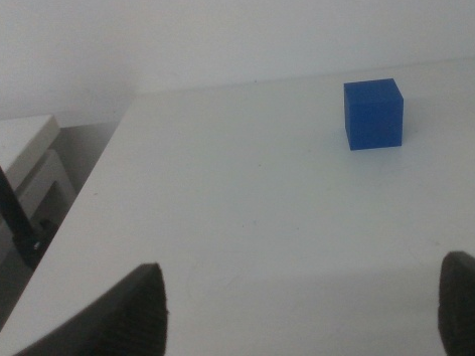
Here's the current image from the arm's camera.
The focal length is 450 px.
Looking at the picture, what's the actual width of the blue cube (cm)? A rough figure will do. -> ~5 cm.
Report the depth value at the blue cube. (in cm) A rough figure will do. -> ~43 cm.
